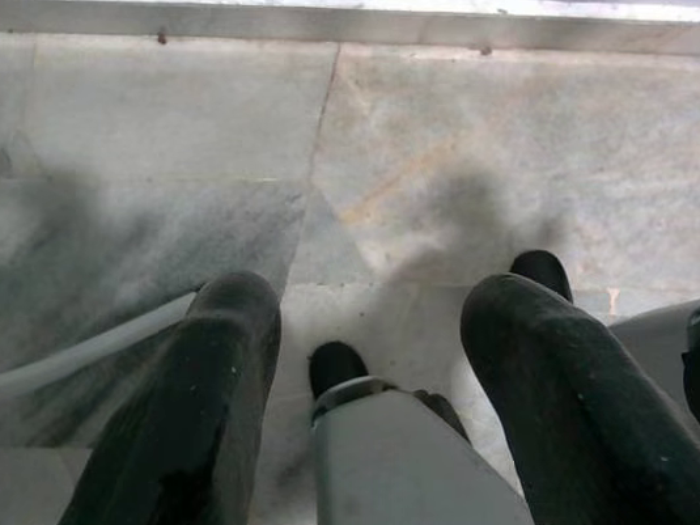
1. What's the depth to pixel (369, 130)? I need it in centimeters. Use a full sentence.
As far as I can tell, pixel (369, 130) is 63.9 cm from the camera.
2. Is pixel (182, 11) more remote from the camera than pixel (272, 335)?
Yep.
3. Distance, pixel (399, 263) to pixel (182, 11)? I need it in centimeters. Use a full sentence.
As the crow flies, pixel (399, 263) to pixel (182, 11) is 37.7 cm.
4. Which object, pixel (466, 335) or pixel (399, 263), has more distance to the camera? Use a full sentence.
Of pixel (466, 335) and pixel (399, 263), the more distant from the viewpoint is pixel (399, 263).
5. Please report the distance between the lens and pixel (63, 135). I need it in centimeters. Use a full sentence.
The camera's distance to pixel (63, 135) comes out to 61.8 cm.
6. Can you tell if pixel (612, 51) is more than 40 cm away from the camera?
Yep.
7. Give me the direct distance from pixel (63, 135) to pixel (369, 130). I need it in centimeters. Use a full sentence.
The direct distance between pixel (63, 135) and pixel (369, 130) works out to 36.7 cm.
